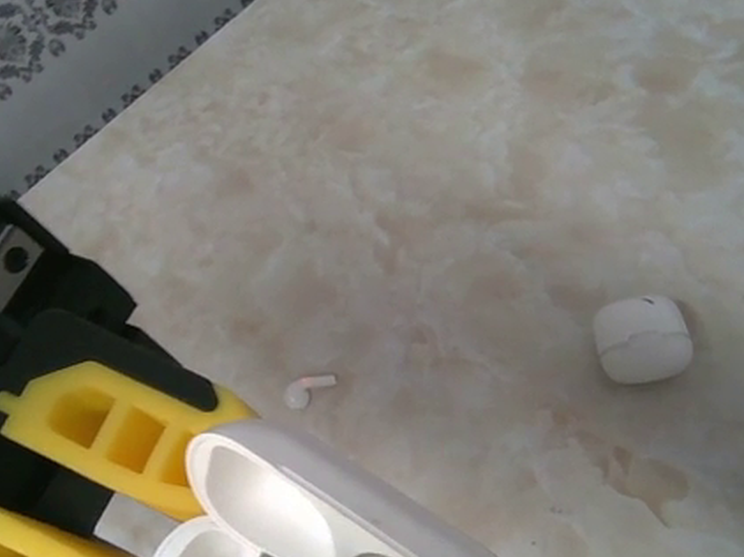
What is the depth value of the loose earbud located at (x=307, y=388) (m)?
Approximately 0.420 m.
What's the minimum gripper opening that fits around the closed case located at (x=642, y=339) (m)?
Something like 0.046 m.
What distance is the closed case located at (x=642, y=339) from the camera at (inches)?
13.8 in.
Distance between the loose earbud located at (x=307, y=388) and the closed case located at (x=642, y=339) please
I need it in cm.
Close to 19.0 cm.
